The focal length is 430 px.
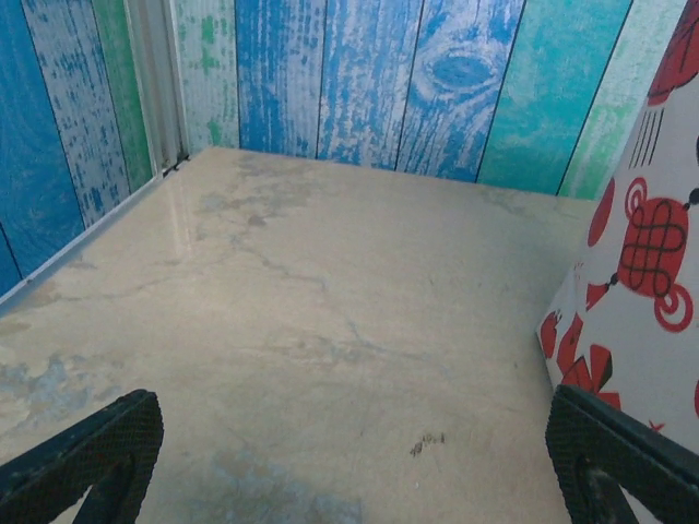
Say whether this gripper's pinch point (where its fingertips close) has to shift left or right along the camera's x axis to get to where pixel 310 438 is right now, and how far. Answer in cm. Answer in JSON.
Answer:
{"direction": "left", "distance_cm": 2.1}

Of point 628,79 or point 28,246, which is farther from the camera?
point 628,79

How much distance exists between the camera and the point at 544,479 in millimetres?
203

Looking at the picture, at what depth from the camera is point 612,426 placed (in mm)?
73

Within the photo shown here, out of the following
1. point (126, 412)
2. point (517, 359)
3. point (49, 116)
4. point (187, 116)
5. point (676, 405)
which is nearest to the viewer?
point (126, 412)

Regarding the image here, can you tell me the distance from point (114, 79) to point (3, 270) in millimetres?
209

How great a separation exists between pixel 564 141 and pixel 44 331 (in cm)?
49.7

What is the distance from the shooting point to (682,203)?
0.479 ft

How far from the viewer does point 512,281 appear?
335mm

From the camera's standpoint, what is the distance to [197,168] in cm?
44.6

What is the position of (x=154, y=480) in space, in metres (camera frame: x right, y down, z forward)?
(-0.087, 0.096, 0.186)

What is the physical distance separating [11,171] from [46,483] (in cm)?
34.8

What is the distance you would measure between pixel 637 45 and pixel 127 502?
0.523m

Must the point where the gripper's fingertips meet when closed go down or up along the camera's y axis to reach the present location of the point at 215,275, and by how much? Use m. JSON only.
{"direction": "up", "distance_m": 0.024}

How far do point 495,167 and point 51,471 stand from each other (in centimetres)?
49.4

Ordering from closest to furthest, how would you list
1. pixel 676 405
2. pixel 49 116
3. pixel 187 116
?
1. pixel 676 405
2. pixel 49 116
3. pixel 187 116

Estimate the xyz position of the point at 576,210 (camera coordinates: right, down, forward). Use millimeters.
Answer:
(238, -56, 450)

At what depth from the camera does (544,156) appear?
47.5 centimetres

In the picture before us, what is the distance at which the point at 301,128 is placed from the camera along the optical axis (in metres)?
0.495

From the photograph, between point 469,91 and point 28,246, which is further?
point 469,91

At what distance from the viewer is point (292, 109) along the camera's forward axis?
48.4cm

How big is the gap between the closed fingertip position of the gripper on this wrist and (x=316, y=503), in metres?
0.116

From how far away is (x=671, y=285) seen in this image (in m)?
0.145

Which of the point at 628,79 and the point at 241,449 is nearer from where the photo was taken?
the point at 241,449

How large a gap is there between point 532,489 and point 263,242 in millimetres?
247

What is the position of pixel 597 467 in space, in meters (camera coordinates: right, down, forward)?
(0.046, 0.038, 0.078)

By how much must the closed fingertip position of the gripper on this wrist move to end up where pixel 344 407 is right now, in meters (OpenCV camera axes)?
(-0.004, 0.044, 0.131)
